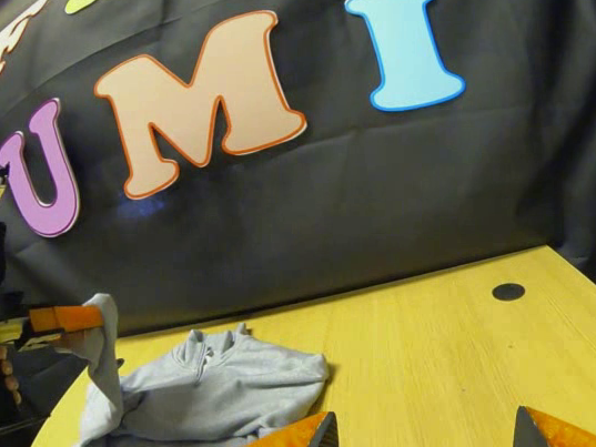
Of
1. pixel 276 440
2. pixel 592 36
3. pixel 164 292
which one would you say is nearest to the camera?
pixel 276 440

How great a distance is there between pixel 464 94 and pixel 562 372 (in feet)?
1.73

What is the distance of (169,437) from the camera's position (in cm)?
40.3

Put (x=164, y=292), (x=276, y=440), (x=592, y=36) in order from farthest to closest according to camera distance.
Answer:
(x=164, y=292) > (x=592, y=36) > (x=276, y=440)

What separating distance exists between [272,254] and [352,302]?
0.611ft

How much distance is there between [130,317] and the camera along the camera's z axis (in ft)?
2.64

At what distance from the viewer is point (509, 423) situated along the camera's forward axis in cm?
25.7

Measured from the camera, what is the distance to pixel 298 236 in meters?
0.67

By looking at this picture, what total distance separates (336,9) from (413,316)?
648 millimetres

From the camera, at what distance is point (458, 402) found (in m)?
0.32

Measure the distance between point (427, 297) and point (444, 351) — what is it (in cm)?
16.1

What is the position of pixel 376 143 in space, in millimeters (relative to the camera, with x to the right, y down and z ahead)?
(130, -160, 601)

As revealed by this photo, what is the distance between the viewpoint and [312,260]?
2.228 ft

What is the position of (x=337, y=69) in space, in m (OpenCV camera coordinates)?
(0.048, -0.313, 0.586)

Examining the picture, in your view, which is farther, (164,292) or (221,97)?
(164,292)

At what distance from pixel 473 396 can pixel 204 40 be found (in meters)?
0.77

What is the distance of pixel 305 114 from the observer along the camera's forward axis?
61.2cm

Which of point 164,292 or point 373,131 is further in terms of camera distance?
point 164,292

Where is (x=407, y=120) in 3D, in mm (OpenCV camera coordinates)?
(178, -209, 579)

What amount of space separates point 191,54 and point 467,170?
577 mm

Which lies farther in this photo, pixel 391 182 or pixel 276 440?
pixel 391 182

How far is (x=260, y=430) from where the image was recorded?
356 mm

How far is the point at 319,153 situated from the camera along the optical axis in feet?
2.05
